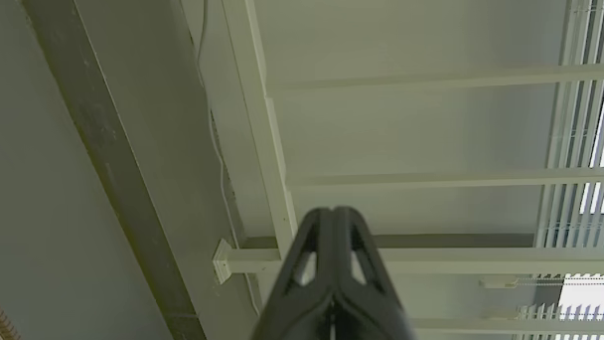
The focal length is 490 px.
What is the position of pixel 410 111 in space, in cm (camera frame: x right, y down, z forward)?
(23.6, -12.6, 105.4)

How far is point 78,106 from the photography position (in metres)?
0.70

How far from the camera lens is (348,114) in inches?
42.61

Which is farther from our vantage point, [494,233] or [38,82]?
[494,233]

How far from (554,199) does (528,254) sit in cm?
12.1

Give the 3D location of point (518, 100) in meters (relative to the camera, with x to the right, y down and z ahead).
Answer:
(0.450, -0.144, 1.003)

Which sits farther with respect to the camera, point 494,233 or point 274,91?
point 494,233

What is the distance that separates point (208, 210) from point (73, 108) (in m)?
0.37

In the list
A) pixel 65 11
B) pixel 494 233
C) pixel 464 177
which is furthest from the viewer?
pixel 494 233

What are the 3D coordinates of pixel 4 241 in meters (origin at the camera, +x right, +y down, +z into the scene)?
(-0.359, 0.086, 0.579)

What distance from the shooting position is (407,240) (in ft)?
3.92

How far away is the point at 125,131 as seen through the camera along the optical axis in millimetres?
723

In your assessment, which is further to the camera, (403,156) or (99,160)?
(403,156)

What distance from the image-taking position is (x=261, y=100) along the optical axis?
2.627ft

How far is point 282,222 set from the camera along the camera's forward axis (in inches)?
36.79

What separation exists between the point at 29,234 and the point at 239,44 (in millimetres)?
399

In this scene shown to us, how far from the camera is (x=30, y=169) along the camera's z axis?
627 millimetres

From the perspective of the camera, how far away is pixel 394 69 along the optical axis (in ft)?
3.32

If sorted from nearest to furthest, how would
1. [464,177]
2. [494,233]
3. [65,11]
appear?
[65,11] < [464,177] < [494,233]

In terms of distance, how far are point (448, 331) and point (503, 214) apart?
299 mm

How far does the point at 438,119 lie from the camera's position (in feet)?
3.46

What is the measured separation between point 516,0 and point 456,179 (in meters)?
0.36

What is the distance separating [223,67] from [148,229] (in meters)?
0.38
